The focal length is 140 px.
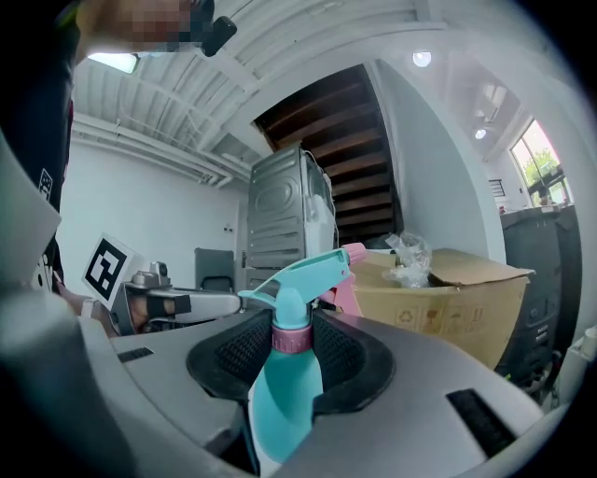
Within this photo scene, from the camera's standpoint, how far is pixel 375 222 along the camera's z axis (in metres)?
1.996

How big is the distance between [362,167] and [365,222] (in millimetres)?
864

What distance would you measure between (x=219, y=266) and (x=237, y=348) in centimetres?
219.7

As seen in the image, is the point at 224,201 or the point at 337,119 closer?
the point at 337,119

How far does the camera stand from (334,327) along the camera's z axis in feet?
0.244

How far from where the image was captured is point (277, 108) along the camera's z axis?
1223 mm

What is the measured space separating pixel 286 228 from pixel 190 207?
1.875 m

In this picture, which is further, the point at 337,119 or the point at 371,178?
the point at 371,178

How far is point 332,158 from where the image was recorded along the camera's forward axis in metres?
1.516

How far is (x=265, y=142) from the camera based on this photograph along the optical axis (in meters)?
1.499

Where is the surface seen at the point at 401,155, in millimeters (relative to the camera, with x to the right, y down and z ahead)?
(1152, -915, 1217)

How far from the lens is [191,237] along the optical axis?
1770mm

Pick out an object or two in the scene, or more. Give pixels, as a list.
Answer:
- bottle (287, 397)

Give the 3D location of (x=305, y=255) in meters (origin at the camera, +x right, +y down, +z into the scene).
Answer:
(0.043, 0.091, 0.741)

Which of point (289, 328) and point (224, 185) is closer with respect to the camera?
point (289, 328)

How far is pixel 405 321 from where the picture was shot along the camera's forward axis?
25.4 cm

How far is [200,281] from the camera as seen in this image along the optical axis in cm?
162.7

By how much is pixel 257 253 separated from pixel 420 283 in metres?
0.851
